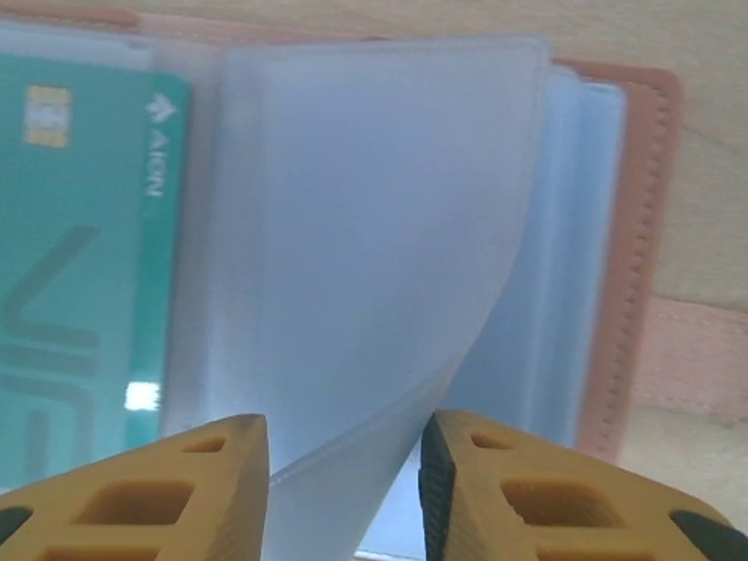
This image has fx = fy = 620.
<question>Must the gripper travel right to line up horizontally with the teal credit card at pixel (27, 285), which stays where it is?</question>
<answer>No</answer>
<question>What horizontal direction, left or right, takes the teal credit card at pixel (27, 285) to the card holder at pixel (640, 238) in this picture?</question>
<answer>Right</answer>
